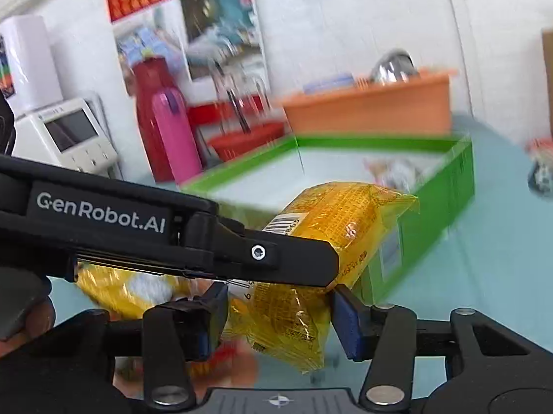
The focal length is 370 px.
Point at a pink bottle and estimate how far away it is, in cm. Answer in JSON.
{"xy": [169, 111], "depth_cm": 68.2}
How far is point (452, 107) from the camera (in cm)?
75.2
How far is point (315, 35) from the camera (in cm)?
76.6
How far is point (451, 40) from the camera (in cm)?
69.6
